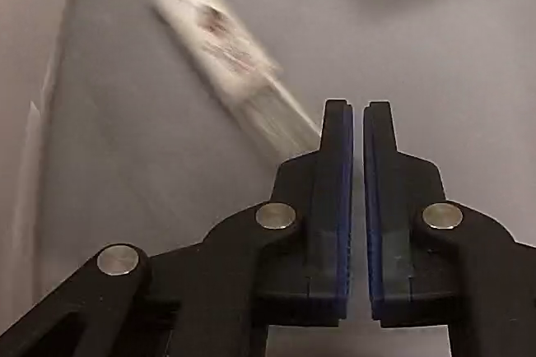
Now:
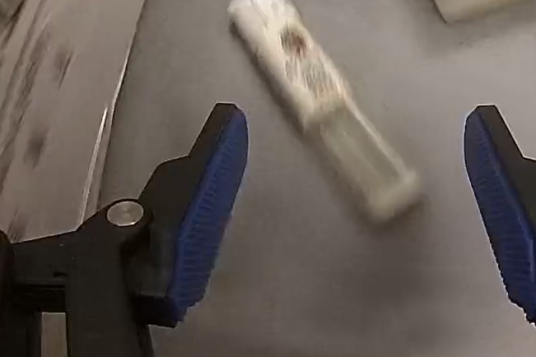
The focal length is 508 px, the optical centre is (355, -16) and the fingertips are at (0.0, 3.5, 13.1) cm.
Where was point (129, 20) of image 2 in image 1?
[53, 11]
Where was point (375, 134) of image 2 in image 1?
[301, 111]
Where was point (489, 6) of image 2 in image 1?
out of view
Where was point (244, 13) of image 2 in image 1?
out of view
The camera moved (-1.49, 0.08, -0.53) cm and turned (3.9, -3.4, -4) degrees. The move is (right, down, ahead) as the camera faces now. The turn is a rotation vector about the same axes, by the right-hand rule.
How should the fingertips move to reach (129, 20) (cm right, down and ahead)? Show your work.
In image 1: (53, 11)
Lens distortion: too large to triangulate
Depth by eye ~ 14.2 cm
Right of the camera ~ -6.8 cm
Down from the camera ~ 1.1 cm
Offset = (right, down, depth) - fingertips = (-6.8, 1.1, 14.2) - (0.0, 3.5, 13.1) = (-6.8, -2.4, 1.1) cm
Between the fingers? no
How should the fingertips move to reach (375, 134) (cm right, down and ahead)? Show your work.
In image 1: (301, 111)
Lens distortion: small
Without the rotation = (301, 111) rotated by (-3.9, 3.4, 4) degrees = (321, 145)
Parallax in x = 321 - 375 = -54 px
Pixels from centre = 321 - 355 = -34 px
Depth = (focal length * move right - pixels from centre * move ahead) / parallax = (508 * (-1.49) - (-34) * (-0.53)) / (-54) = (-756.92 - 18.02) / (-54) = -774.94 / (-54) = 14.4 cm
Right of the camera ~ 0.6 cm
Down from the camera ~ 4.4 cm
Offset = (right, down, depth) - fingertips = (0.6, 4.4, 14.4) - (0.0, 3.5, 13.1) = (0.6, 0.9, 1.3) cm
Between the fingers? maybe
